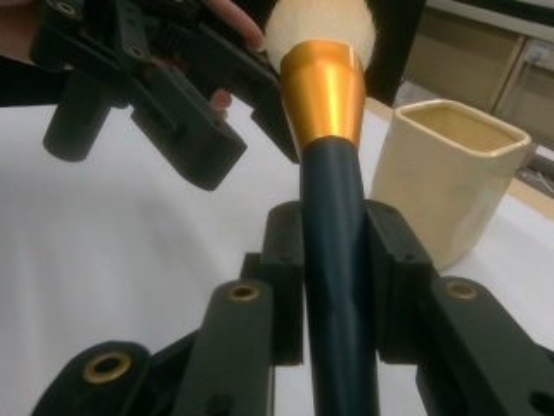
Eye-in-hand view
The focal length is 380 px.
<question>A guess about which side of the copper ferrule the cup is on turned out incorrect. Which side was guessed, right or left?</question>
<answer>Left.</answer>
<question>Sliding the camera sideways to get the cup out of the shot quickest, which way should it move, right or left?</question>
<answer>Left.</answer>
